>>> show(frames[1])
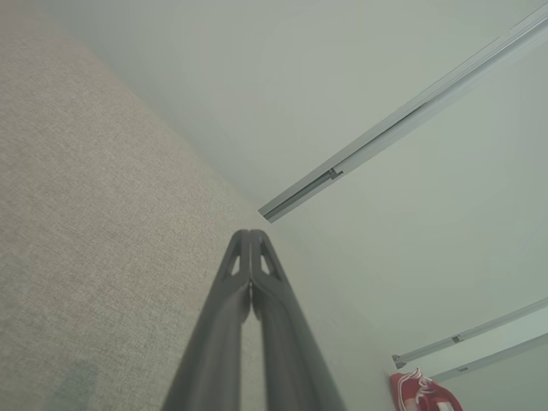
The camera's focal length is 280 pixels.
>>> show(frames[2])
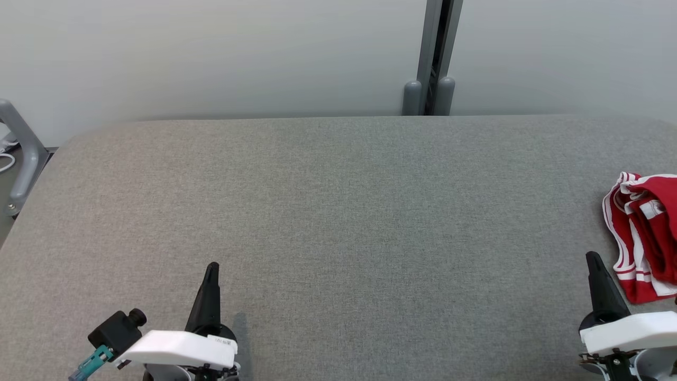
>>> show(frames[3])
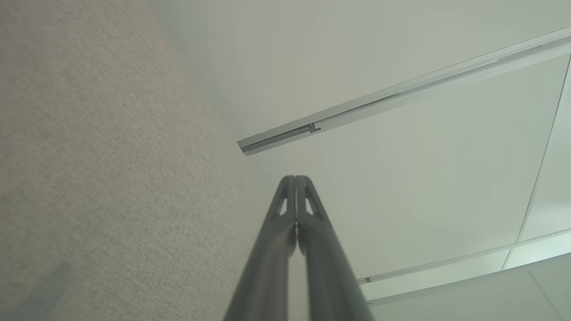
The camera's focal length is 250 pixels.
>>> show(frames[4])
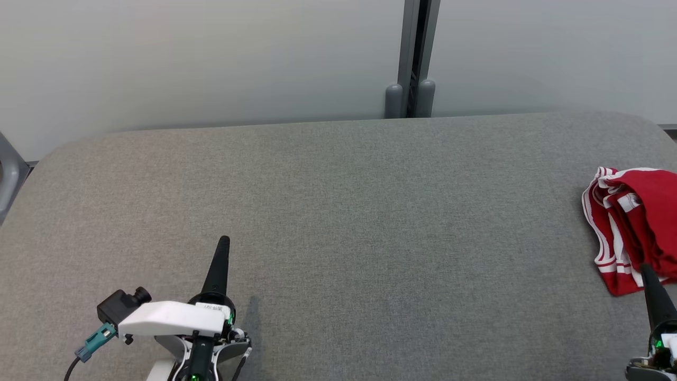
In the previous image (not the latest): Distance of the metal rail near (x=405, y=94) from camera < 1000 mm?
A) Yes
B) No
A)
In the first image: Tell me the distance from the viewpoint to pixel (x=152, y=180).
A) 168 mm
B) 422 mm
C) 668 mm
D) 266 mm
D)
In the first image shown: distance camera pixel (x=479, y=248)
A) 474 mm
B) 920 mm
B)
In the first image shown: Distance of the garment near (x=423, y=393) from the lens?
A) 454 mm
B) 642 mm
A)
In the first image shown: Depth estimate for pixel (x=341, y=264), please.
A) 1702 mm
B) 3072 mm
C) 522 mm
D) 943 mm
D)
